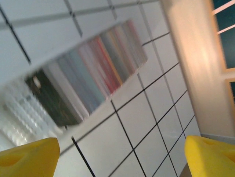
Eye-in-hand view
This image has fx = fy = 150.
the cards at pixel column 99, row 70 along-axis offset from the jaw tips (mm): 137
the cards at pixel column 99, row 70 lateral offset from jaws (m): 0.029 to the left
